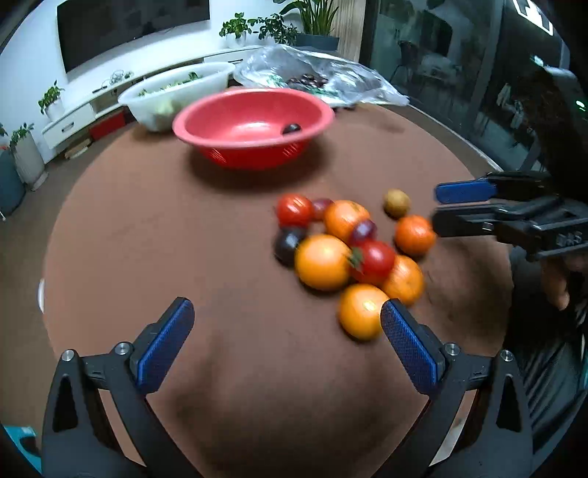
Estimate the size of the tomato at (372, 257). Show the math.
True size ≈ 3.0 cm
Opposite edges: (367, 283), (376, 240)
Size in the image = sqrt((376 - 367)^2 + (283 - 240)^2) = 44 px
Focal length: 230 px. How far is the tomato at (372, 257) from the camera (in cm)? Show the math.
Depth = focal length * true size / size in the image = 230 * 3.0 / 44 = 15.7 cm
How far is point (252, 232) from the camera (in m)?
0.212
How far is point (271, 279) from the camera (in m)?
0.184
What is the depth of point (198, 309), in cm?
16.5
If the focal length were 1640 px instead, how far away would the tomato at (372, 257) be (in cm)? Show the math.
Depth = focal length * true size / size in the image = 1640 * 3.0 / 44 = 111.8 cm
